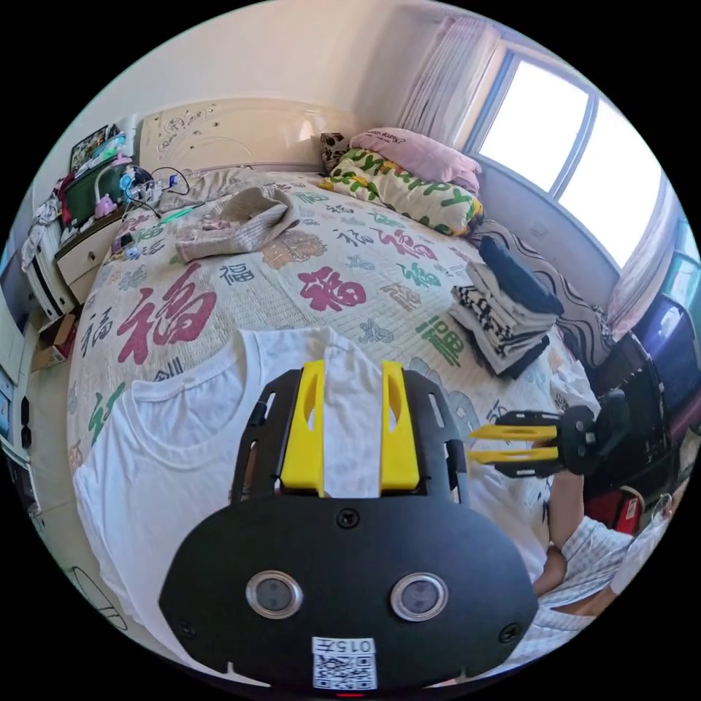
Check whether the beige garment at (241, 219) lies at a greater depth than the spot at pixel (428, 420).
Yes
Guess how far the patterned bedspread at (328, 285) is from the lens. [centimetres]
About 39cm
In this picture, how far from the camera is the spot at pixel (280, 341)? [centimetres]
About 28cm
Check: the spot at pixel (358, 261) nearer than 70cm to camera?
Yes
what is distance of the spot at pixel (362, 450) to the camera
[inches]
About 9in
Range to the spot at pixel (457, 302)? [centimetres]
About 41cm
